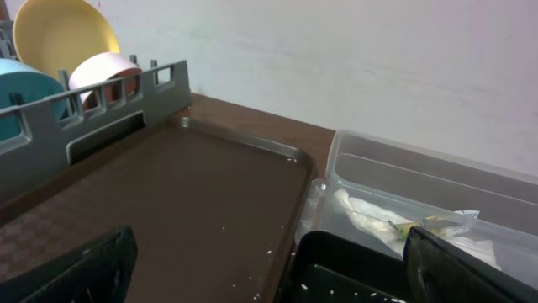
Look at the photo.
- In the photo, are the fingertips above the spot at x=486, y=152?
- No.
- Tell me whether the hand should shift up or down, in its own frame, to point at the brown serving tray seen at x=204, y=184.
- Shift down.
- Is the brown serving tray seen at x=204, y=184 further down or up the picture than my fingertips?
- In the picture, the brown serving tray seen at x=204, y=184 appears further up.
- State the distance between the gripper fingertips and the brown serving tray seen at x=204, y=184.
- 30.2 cm from the fingertips.
